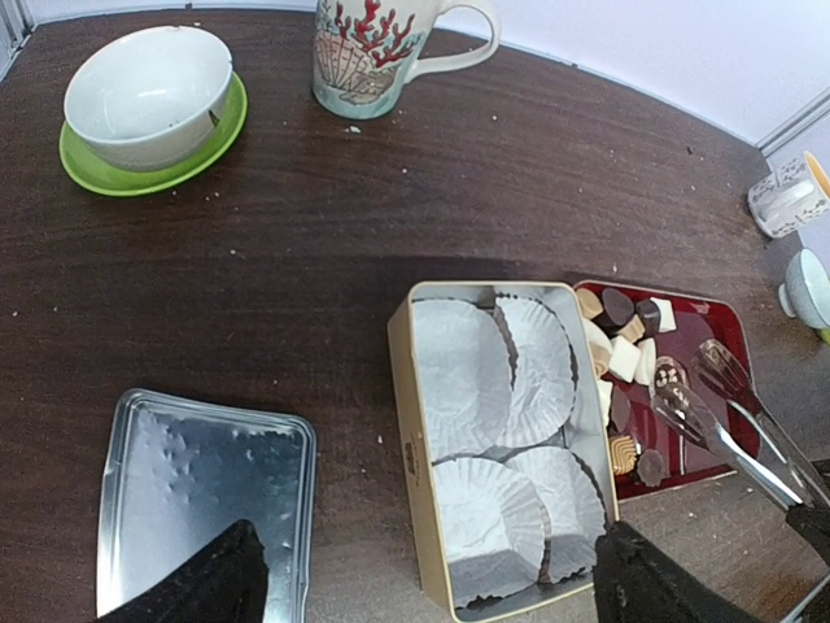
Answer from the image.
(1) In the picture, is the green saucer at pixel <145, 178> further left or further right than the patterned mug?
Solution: Left
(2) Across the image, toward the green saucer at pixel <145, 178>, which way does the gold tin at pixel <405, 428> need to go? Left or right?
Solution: Left
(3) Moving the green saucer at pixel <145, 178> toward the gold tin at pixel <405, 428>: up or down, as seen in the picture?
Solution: Down
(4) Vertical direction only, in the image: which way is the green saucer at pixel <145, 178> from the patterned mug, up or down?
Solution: Down
